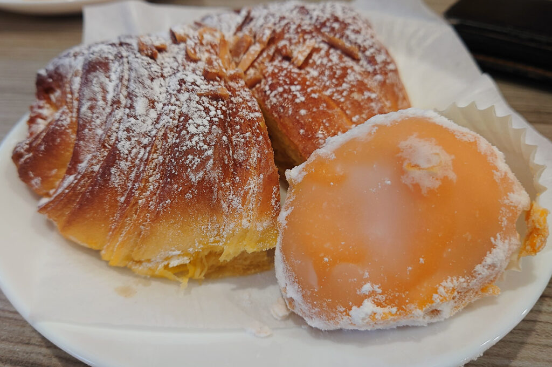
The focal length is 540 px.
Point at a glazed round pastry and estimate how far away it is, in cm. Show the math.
Location: (397, 224)
Endpoints: (277, 279), (511, 173)
Size in pixels = sqrt((511 - 277)^2 + (279 - 173)^2) = 257 px
Actual size ≈ 7.0 cm
Distance from the camera = focal length * actual size / size in pixels = 540 * 7.0 / 257 = 14.7 cm
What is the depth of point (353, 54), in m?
0.201
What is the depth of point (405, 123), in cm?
15.8
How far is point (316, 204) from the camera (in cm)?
15.1
